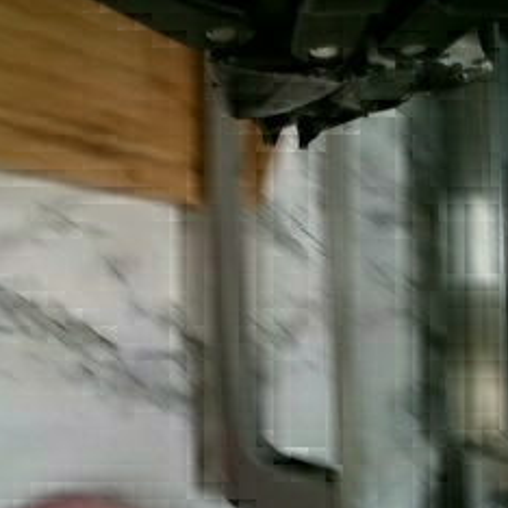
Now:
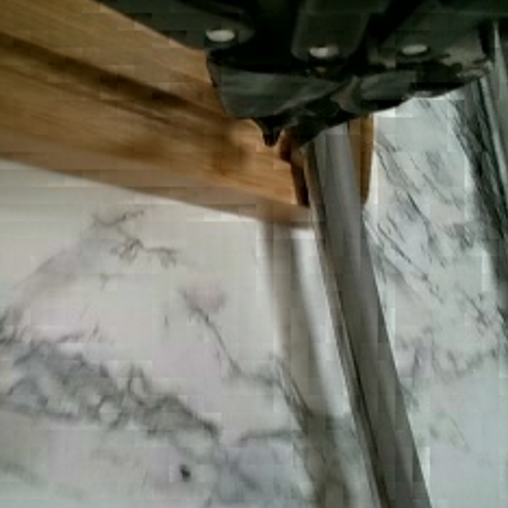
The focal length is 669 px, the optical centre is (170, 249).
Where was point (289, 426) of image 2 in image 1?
[180, 351]
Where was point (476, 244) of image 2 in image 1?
[396, 226]
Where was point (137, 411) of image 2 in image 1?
[56, 330]
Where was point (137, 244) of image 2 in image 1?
[71, 225]
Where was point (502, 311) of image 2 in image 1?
[414, 282]
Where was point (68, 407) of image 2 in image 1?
[7, 324]
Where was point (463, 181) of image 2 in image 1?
[394, 174]
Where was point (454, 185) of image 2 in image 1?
[383, 178]
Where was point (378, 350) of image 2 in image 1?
[230, 306]
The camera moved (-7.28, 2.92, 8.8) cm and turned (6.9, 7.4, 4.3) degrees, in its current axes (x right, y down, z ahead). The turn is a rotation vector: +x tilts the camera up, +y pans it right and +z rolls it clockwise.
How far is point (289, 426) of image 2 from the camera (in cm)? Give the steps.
Same point in image 1: (180, 351)
Lens distortion: small
Corrected for the turn = (180, 351) rotated by (-6.9, -7.4, -4.3) degrees = (103, 439)
Shift in x = 103 − 289 = -186 px
Pixels from centre = 103 − 170 = -67 px
Depth = (focal length × move right − pixels from centre × move ahead) ÷ shift = (669 × (-7.28) − (-67) × 8.8) ÷ (-186) = (-4870.32 − (-589.6)) ÷ (-186) = -4280.72 ÷ (-186) = 23.0 cm
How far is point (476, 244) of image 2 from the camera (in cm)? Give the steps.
Same point in image 1: (396, 226)
Lens distortion: small
Corrected for the turn = (396, 226) rotated by (-6.9, -7.4, -4.3) degrees = (304, 293)
Shift in x = 304 − 476 = -172 px
Pixels from centre = 304 − 170 = 134 px
Depth = (focal length × move right − pixels from centre × move ahead) ÷ shift = (669 × (-7.28) − 134 × 8.8) ÷ (-172) = (-4870.32 − 1179.2) ÷ (-172) = -6049.52 ÷ (-172) = 35.2 cm
